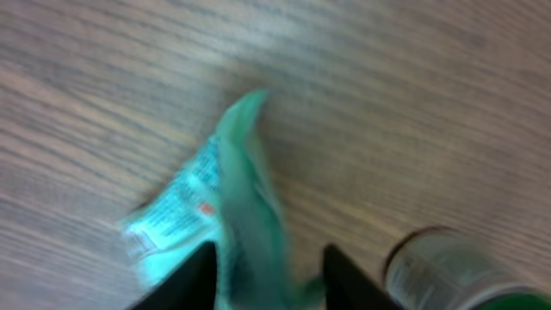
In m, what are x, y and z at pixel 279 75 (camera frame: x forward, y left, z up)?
(0.157, -0.004, 0.044)

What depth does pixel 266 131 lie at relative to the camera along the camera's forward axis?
0.536 ft

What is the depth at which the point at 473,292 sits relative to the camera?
137mm

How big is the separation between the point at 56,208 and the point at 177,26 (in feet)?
0.41

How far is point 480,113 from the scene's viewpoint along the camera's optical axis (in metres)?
0.17

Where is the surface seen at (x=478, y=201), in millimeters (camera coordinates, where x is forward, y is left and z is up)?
(188, -139, -32)

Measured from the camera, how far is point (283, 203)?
0.571ft

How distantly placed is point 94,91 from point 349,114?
0.470 feet

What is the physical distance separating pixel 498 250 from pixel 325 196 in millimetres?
138

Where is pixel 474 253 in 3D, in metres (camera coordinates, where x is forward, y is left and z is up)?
(0.163, -0.119, -0.059)

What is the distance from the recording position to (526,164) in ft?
0.61

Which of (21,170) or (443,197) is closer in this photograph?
(21,170)

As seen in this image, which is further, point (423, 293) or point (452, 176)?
point (452, 176)

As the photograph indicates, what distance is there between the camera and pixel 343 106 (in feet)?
0.54

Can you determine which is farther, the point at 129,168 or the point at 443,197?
the point at 443,197

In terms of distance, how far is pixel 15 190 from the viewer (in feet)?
0.51

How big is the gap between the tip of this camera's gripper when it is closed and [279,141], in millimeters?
82

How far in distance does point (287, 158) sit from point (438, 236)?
116mm

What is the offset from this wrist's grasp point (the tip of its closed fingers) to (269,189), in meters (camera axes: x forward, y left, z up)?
(0.076, 0.002, 0.013)

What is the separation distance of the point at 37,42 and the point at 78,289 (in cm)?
14.6

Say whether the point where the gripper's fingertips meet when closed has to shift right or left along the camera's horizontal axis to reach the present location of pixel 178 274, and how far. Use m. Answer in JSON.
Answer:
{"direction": "left", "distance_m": 0.023}

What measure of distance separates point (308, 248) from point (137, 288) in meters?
0.11

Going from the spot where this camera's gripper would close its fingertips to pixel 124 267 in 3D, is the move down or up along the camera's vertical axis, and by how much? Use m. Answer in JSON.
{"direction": "down", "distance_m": 0.036}

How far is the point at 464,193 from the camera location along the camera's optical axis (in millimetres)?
186

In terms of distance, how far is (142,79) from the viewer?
0.15 metres
